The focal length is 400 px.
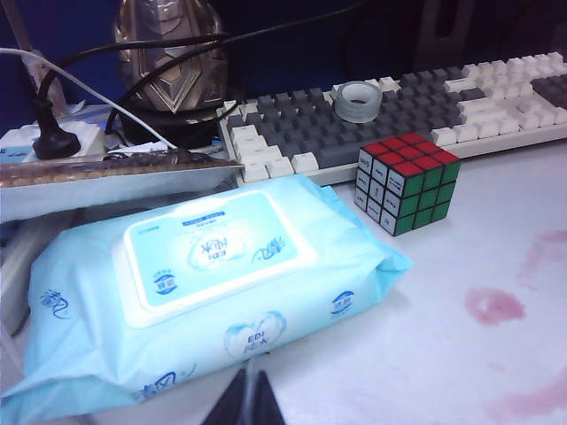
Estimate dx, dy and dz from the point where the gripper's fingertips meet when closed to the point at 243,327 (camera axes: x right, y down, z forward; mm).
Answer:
(-16, 21, 114)

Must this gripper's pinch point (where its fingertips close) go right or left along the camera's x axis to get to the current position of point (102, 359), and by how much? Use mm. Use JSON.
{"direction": "left", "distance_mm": 77}

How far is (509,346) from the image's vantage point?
0.243 m

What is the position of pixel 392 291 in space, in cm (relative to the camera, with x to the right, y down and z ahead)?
(7.0, 5.4, 28.0)

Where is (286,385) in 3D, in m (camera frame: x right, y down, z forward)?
(-0.003, 0.098, 0.229)

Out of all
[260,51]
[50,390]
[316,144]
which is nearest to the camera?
[50,390]

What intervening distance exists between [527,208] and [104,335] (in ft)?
1.098

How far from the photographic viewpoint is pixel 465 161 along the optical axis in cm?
41.0

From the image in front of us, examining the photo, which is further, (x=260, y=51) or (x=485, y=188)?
(x=260, y=51)

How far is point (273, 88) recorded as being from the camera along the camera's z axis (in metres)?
0.562

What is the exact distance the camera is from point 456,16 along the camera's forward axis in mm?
508

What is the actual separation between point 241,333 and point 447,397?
0.118m

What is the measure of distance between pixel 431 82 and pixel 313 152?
185 mm

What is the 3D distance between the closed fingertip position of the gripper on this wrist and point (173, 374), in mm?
119

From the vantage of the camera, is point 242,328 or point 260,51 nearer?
point 242,328

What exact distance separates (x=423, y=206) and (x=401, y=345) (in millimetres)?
113

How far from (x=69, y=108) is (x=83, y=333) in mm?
327

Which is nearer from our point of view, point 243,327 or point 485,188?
point 243,327

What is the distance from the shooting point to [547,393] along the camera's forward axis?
21.9 centimetres

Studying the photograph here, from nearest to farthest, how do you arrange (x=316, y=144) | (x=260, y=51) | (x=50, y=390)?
(x=50, y=390), (x=316, y=144), (x=260, y=51)

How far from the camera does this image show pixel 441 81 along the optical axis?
44.6cm

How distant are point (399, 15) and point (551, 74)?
19.7cm

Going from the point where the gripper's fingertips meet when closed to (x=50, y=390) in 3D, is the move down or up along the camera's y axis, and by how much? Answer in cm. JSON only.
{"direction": "down", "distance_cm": 3.9}

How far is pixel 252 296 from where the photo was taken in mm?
217

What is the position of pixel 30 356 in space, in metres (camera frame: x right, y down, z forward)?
(-0.122, 0.067, 0.188)

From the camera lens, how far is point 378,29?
53.0 centimetres

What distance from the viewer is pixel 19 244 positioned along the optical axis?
25.2cm
